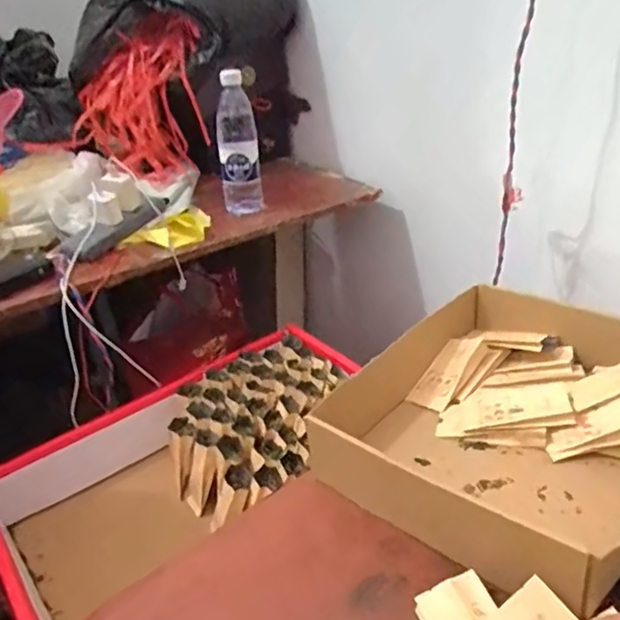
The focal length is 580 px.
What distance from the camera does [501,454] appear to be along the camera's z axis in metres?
0.576

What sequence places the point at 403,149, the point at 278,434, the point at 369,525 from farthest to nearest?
the point at 403,149 > the point at 278,434 > the point at 369,525

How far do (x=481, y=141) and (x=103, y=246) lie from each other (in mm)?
664

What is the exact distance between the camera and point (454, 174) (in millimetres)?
1076

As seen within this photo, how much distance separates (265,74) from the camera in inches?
42.80

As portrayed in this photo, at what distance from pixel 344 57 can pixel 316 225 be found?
1.287 feet

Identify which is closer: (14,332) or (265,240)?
(14,332)

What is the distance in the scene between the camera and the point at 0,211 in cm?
90.4

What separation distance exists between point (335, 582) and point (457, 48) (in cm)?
83.0

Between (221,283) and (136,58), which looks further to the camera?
(221,283)

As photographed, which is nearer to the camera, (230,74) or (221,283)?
(230,74)

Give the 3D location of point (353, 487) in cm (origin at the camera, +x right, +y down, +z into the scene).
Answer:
(4.3, 17.7, 57.8)

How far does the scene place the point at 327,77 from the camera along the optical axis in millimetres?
1039

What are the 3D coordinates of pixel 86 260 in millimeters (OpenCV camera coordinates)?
(-305, -67, 790)

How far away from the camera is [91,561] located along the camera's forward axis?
0.759 m

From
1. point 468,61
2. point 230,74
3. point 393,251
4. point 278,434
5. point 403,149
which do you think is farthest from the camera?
point 393,251

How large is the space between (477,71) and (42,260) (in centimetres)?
74.6

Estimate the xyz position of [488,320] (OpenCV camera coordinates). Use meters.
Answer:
(0.224, 0.013, 0.727)

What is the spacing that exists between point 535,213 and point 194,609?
0.637 metres

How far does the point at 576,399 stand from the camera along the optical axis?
23.31 inches

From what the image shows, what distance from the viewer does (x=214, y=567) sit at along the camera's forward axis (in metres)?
0.525

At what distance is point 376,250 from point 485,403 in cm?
74.1

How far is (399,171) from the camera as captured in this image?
1.085m
